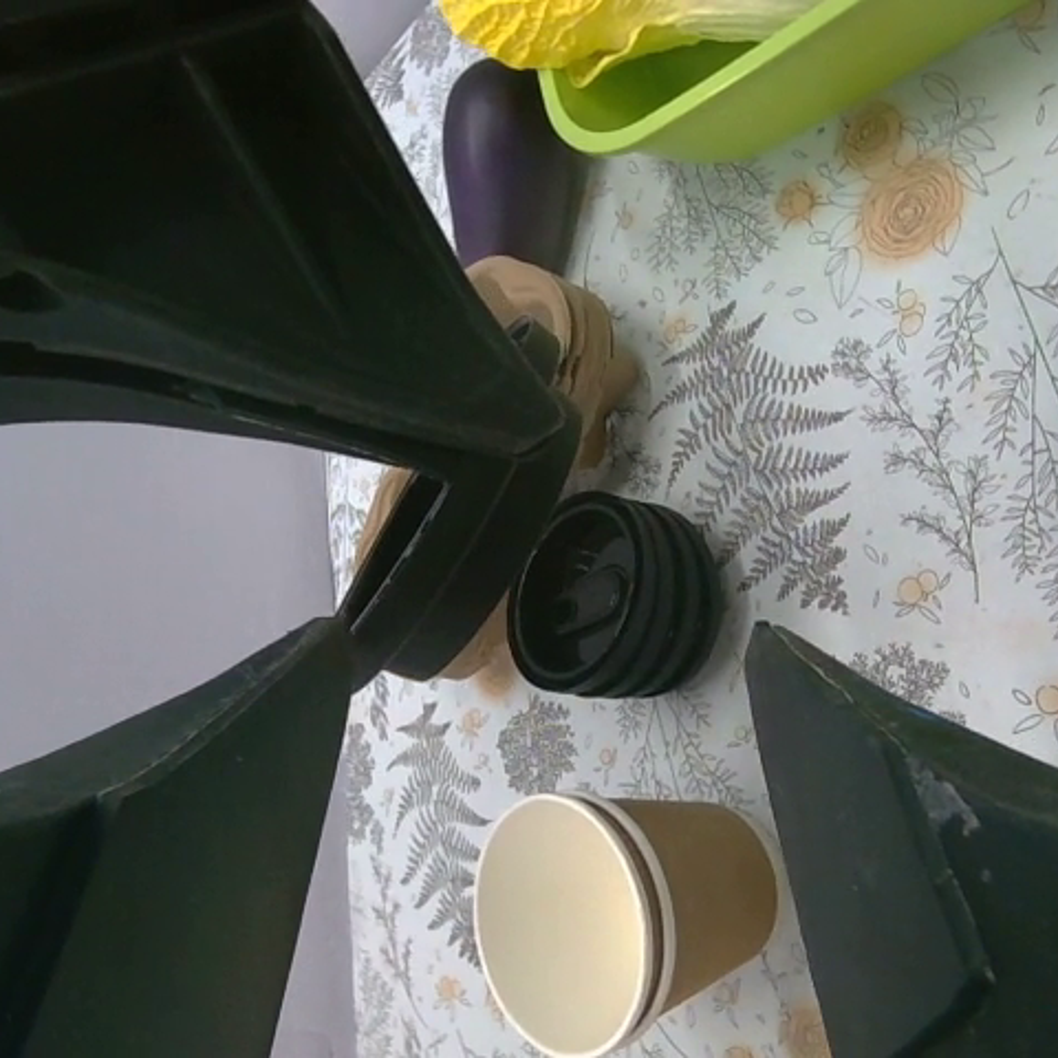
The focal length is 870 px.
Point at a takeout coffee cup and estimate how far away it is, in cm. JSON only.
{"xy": [616, 904], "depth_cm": 28.6}
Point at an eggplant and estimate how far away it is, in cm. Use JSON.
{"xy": [514, 175], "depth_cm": 45.6}
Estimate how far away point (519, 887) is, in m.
0.324
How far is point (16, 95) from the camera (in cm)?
11.6
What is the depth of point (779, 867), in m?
0.355
